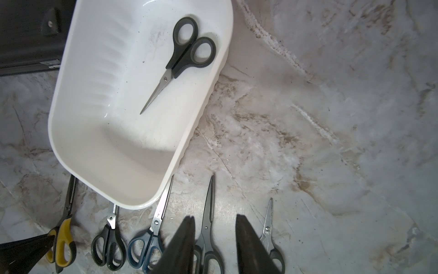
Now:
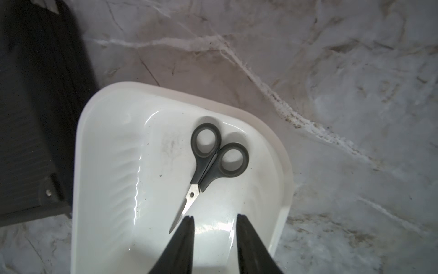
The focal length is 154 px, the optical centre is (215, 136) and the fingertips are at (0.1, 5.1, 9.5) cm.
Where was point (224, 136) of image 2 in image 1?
[201, 33]
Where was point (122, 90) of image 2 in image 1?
out of view
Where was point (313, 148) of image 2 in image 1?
[266, 57]
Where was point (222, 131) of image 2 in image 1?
[200, 28]
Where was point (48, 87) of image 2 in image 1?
out of view
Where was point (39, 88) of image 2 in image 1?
out of view
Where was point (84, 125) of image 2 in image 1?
out of view
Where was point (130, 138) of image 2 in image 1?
[125, 18]
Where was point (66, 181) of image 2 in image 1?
[66, 20]
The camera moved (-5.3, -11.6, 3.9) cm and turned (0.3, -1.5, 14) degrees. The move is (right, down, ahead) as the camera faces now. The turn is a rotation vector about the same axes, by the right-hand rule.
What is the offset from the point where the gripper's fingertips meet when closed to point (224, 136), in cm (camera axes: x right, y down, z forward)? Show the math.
Same point in image 1: (201, 33)
Lens distortion: small, but non-square pixels can throw off triangulation
Depth ≈ 16.8 cm
Right of the camera = (x - centre x) × depth / focal length = (224 - 215) × 16.8 / 154 = 1.0 cm
Down from the camera = (y - centre y) × depth / focal length = (136 - 136) × 16.8 / 154 = 0.0 cm
From the fingertips = (right, down, depth) - fingertips = (1.0, 0.0, 16.8) - (0.1, 5.1, 9.5) = (0.9, -5.1, 7.3) cm
Between the fingers? no
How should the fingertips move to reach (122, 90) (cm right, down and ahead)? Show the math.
Same point in image 1: out of view, so can't triangulate
Depth ≈ 11.3 cm
Right of the camera ≈ -6.9 cm
Down from the camera ≈ -3.1 cm
From the fingertips = (right, down, depth) - fingertips = (-6.9, -3.1, 11.3) - (0.1, 5.1, 9.5) = (-7.0, -8.2, 1.8) cm
Between the fingers? no
